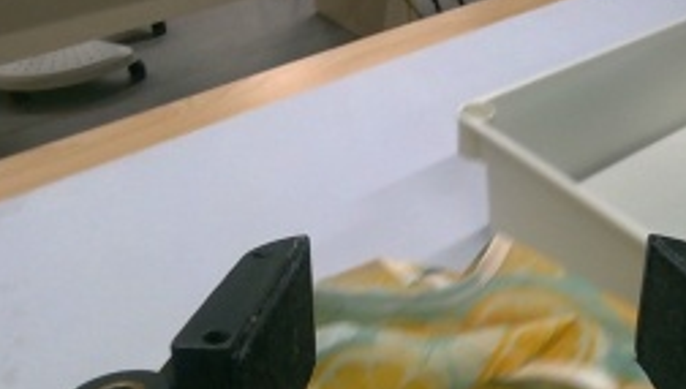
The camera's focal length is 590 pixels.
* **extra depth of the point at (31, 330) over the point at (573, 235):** 63 millimeters
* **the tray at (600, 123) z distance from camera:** 357 millimeters
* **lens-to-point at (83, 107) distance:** 1850 millimeters
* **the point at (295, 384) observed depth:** 89 millimeters
